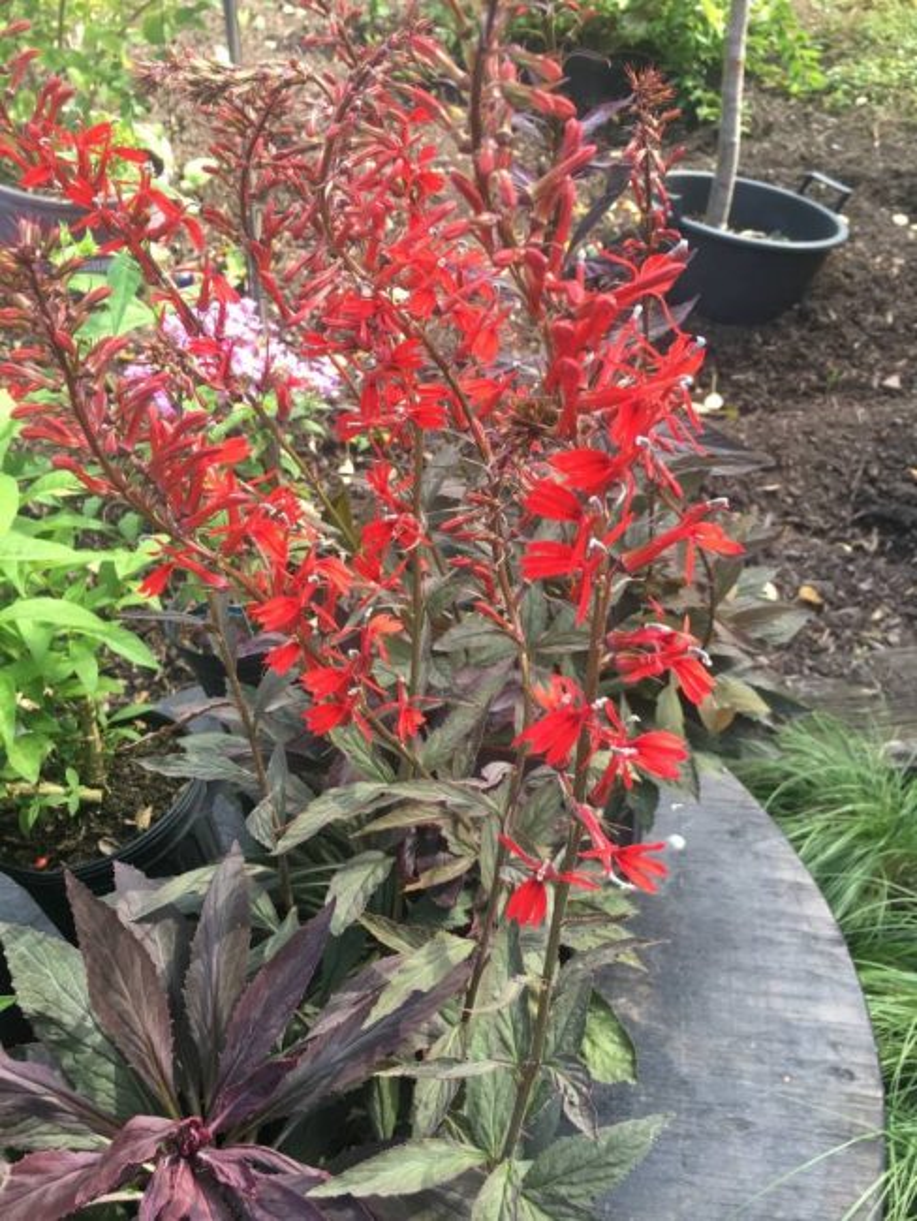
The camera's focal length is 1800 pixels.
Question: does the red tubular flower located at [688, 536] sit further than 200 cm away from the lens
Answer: no

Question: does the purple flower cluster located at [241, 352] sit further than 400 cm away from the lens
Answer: no

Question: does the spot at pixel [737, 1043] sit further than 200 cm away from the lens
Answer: no

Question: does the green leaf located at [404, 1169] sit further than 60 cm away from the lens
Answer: yes

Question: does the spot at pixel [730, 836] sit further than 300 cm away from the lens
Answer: no

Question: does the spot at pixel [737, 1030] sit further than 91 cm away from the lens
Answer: yes

